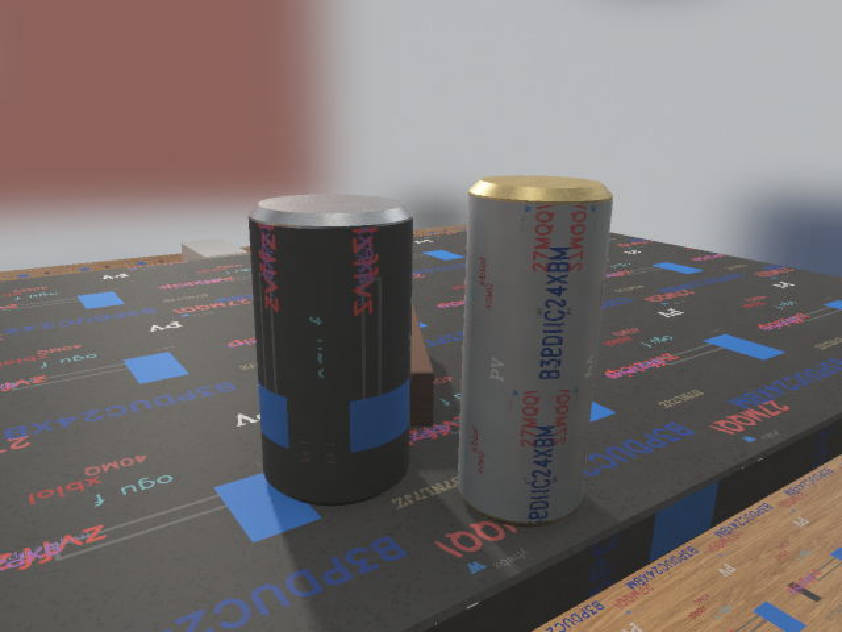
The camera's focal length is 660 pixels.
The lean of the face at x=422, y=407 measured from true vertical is 0 degrees.
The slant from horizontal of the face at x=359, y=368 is 90 degrees.
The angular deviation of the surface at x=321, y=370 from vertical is 0 degrees.
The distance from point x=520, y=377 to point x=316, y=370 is 77mm.
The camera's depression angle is 17 degrees.
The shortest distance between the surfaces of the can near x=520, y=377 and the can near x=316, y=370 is 23mm.
